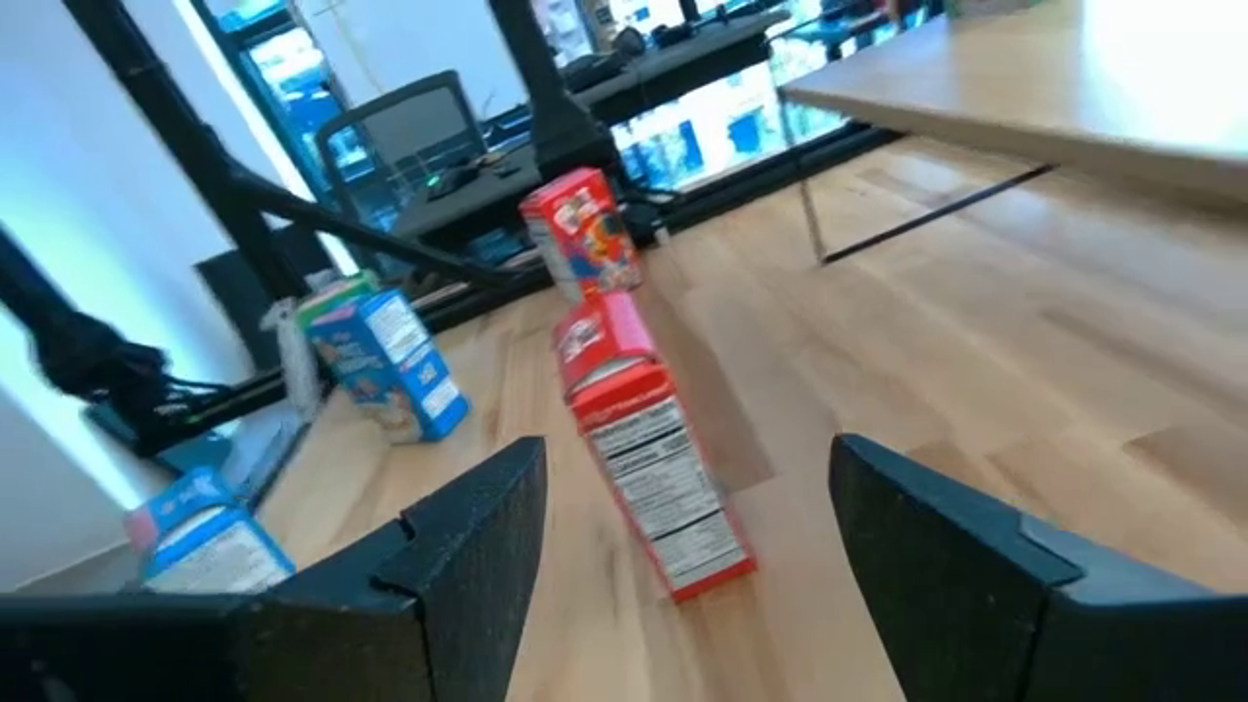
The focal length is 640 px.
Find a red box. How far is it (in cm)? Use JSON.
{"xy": [626, 406], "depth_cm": 23.7}
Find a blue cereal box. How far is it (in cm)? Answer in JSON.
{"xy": [371, 338], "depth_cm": 47.1}
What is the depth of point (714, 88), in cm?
109.2
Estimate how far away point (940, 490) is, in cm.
8.1
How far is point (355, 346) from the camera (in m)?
0.484
